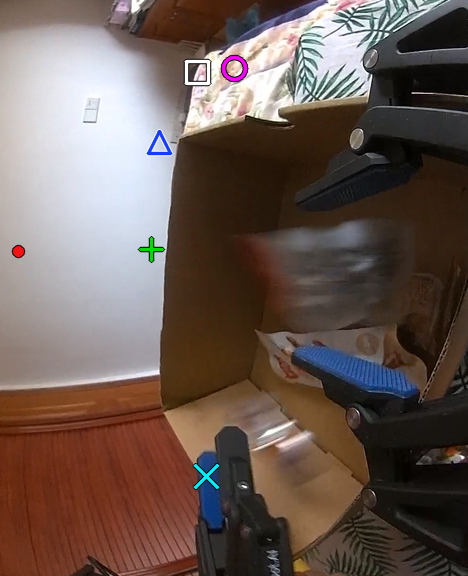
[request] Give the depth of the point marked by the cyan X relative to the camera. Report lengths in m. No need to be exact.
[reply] 0.18 m.
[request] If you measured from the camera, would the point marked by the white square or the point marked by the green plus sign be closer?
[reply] The point marked by the white square.
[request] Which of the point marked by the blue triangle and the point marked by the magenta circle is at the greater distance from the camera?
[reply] The point marked by the blue triangle.
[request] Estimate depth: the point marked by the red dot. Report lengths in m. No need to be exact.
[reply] 1.44 m.
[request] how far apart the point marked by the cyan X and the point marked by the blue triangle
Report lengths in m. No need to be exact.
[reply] 1.93 m.
